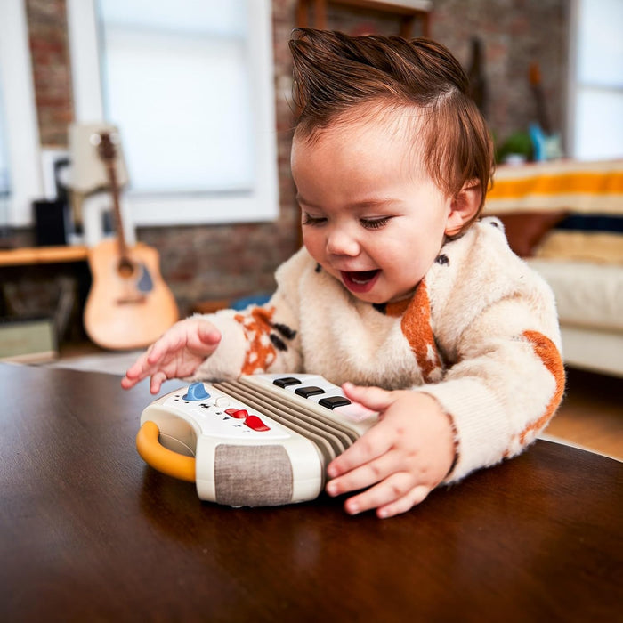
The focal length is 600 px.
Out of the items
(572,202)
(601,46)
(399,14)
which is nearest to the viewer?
(572,202)

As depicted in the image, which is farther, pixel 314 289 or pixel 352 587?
pixel 314 289

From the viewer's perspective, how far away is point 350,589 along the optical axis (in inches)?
12.8

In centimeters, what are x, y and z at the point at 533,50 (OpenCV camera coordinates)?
(169, -199, 456)

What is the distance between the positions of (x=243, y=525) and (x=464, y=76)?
55 cm

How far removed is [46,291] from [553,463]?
287 centimetres

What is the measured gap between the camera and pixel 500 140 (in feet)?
14.5

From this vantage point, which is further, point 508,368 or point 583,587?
point 508,368

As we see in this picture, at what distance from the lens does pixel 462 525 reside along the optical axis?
397mm

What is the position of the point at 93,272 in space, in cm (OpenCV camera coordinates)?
(-98, -17, 268)

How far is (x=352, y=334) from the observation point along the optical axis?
0.76 metres

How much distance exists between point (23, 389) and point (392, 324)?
0.50m

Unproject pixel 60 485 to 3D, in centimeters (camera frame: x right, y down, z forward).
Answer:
(-20, 14, 48)

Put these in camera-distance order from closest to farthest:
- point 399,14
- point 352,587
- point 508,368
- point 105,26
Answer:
point 352,587 → point 508,368 → point 105,26 → point 399,14

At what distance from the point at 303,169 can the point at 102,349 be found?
7.85 feet

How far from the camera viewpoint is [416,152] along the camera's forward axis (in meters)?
0.63

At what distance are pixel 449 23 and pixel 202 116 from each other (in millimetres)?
1895

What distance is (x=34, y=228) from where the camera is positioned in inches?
108

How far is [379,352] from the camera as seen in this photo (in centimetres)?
72

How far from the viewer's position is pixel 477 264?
666mm

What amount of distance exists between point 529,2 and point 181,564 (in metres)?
5.08

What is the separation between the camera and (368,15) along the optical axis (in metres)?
3.66

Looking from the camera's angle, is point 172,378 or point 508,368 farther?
point 172,378
